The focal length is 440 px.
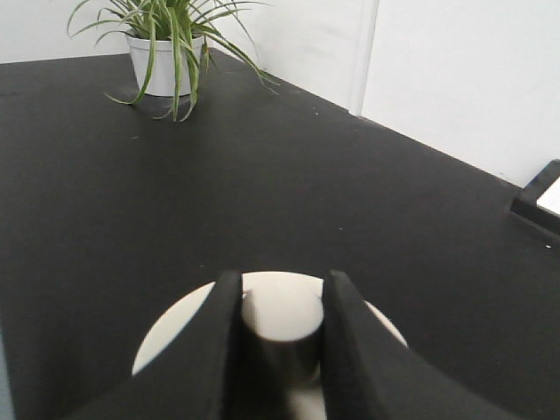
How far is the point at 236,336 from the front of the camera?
100 mm

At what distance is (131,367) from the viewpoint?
400mm

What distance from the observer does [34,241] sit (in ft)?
1.780

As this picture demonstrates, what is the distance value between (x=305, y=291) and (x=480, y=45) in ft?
2.423

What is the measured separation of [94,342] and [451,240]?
0.446 metres

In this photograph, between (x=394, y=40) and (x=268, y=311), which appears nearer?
(x=268, y=311)

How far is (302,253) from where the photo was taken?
21.61 inches

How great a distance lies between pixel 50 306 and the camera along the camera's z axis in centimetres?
45.4

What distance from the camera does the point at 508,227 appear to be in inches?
24.44

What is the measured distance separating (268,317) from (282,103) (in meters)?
0.954

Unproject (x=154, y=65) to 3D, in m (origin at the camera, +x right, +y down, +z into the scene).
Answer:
(-0.281, -0.324, 0.968)

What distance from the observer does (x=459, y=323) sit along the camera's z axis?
461mm

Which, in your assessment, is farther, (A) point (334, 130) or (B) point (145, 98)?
(B) point (145, 98)

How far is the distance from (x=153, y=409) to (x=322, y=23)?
1.063 meters

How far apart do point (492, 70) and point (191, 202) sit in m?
0.532

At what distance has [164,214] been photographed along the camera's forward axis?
607mm

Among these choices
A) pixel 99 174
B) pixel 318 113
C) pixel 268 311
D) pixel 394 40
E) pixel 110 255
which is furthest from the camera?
pixel 318 113

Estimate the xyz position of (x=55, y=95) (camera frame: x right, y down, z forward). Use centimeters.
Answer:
(-50.6, -25.9, 98.3)

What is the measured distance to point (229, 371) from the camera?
0.087 m

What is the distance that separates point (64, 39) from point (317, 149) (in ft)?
2.883

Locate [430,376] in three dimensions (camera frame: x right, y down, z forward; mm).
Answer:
(27, 30, 81)

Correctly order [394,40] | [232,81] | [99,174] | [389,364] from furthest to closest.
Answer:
[232,81], [394,40], [99,174], [389,364]

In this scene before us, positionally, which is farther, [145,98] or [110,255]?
[145,98]
